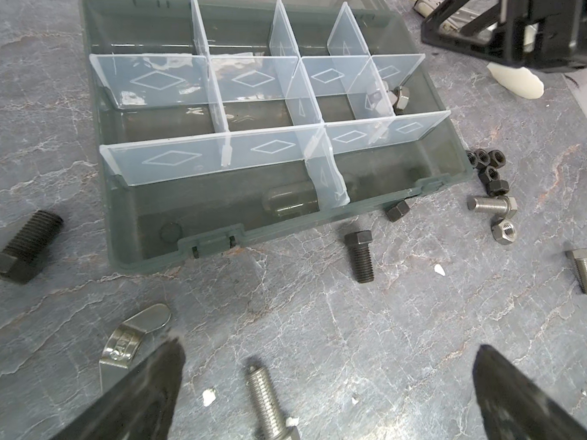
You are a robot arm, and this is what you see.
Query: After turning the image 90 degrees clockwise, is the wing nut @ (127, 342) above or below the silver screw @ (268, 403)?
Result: Above
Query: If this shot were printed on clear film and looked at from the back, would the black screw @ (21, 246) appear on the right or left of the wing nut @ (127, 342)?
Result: Right
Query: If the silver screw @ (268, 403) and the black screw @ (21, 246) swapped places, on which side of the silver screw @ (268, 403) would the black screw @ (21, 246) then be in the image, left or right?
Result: Right
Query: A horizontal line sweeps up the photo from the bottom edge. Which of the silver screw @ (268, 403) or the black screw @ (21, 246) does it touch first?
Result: The silver screw
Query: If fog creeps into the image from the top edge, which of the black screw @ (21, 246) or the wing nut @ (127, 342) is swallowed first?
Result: The black screw
